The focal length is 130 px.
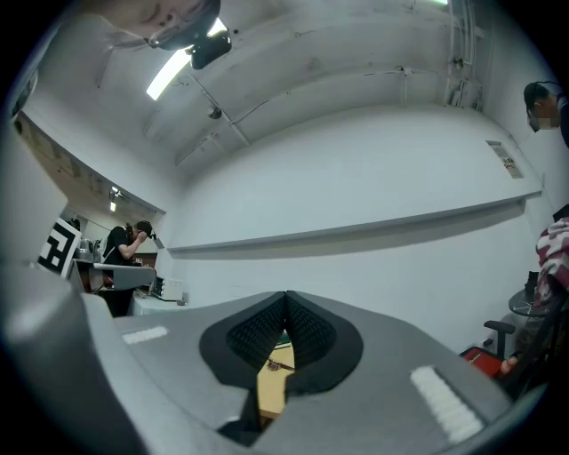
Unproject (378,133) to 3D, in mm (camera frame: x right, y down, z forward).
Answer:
(924, -920, 1029)

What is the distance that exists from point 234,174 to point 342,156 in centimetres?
137.7

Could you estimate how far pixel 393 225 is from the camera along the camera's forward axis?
833mm

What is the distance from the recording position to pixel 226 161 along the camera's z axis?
6.616 feet

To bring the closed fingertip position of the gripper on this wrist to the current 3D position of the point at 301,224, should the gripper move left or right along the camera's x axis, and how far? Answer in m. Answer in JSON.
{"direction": "right", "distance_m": 0.126}

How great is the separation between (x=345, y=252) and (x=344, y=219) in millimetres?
254

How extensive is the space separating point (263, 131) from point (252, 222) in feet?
4.822

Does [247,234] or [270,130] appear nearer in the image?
[247,234]

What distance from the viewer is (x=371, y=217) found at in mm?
806

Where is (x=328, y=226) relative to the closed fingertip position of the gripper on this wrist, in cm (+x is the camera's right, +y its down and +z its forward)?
(30.3, -4.8, 80.2)

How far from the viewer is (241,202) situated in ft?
4.600

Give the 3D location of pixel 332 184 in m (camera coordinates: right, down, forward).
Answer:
(0.373, -0.333, 1.028)

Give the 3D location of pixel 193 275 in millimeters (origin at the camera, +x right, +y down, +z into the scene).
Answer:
(-1245, 668, 1535)

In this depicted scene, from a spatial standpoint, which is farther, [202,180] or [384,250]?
[202,180]

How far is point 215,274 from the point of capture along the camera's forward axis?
1.374 metres

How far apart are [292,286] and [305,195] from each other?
74.9cm

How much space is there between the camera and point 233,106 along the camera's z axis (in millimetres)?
1506

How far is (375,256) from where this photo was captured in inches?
33.09

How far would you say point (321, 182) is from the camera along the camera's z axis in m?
1.077

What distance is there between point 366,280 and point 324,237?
1.475 feet

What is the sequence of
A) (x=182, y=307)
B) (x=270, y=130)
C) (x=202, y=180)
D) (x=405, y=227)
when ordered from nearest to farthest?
1. (x=405, y=227)
2. (x=182, y=307)
3. (x=270, y=130)
4. (x=202, y=180)

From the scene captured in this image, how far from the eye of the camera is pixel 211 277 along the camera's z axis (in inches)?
54.41

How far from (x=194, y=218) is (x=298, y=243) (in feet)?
5.262

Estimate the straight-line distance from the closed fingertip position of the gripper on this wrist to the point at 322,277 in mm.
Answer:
939

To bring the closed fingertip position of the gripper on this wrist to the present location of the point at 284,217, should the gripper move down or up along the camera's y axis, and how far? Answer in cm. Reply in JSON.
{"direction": "up", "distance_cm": 12.0}

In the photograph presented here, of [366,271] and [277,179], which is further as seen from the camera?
[277,179]

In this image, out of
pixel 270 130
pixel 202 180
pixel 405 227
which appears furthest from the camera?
pixel 202 180
